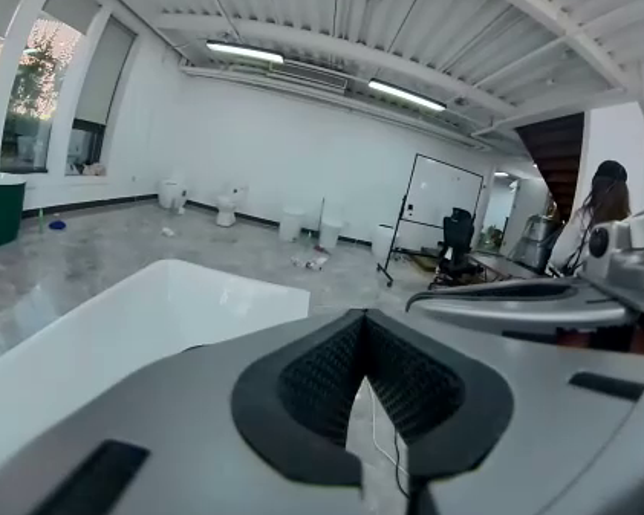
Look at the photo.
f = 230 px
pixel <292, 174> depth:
3.92 meters
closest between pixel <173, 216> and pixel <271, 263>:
pixel <271, 263>
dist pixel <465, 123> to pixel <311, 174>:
3.07 meters
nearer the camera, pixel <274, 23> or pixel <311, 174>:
pixel <274, 23>
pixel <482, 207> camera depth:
4.16 meters
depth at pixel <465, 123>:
3.23 meters
